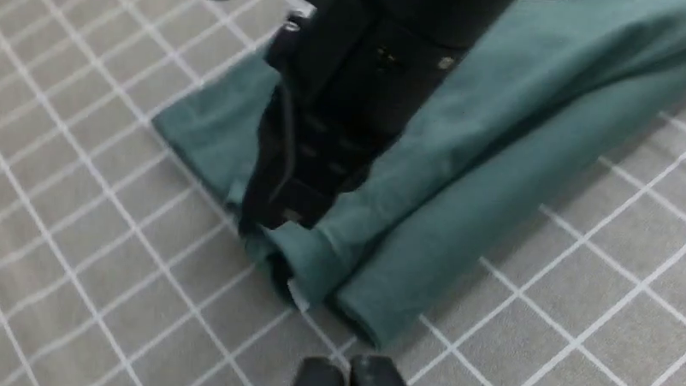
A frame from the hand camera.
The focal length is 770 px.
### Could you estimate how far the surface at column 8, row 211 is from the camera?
52.2cm.

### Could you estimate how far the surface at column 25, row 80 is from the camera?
59.9cm.

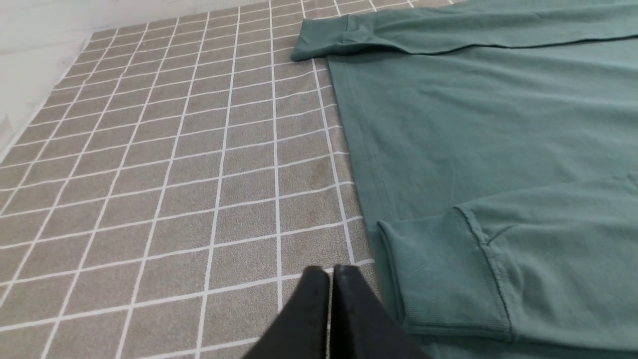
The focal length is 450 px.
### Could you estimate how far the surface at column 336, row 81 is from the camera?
46.8cm.

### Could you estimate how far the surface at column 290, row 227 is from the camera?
31.5cm.

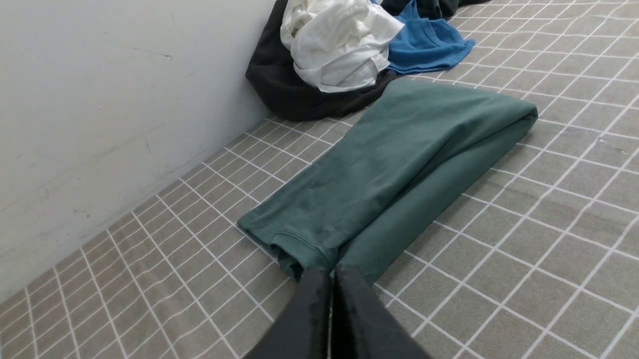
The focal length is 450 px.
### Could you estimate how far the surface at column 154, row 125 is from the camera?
74.7cm.

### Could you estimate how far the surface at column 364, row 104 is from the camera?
73.3cm.

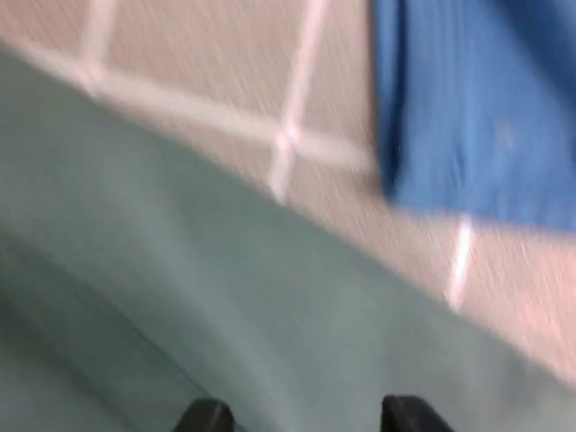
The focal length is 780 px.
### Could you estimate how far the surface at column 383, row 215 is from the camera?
18.6cm.

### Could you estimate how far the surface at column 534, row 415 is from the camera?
18.8cm.

